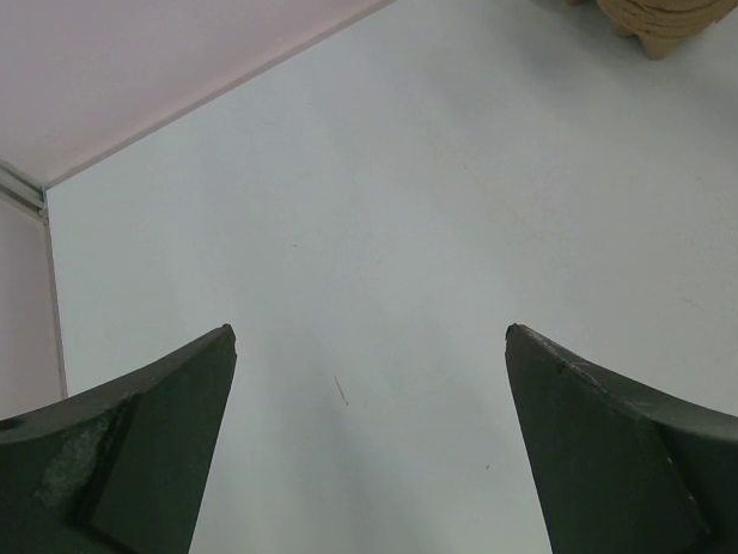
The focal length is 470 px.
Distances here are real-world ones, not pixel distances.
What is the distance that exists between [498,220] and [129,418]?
1.178 feet

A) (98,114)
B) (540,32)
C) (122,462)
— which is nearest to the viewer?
(122,462)

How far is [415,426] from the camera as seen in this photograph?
13.76 inches

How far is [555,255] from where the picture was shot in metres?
0.376

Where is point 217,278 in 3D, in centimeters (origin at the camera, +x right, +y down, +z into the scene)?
(-14.6, 0.1, 45.0)

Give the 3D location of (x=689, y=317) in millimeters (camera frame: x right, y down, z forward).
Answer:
(232, 30, 332)

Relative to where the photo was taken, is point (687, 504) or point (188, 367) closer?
point (687, 504)

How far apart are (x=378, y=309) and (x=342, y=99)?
245 mm

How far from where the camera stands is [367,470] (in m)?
0.345

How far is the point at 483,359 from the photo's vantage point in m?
0.357

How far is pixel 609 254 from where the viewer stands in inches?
14.38

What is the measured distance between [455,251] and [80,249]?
40.5cm

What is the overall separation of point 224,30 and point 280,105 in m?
0.107

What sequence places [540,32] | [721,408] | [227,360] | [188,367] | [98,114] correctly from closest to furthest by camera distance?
1. [188,367]
2. [227,360]
3. [721,408]
4. [540,32]
5. [98,114]

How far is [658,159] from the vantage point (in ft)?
1.269

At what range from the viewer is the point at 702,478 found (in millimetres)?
60

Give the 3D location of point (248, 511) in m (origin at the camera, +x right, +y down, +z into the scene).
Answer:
(-0.093, 0.180, 0.355)

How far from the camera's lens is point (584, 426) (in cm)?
9.4

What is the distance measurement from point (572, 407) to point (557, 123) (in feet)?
1.275

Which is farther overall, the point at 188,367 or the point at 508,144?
the point at 508,144

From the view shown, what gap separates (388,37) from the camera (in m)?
0.525

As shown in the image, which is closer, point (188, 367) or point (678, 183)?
point (188, 367)

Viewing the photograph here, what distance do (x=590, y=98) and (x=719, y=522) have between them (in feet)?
1.461
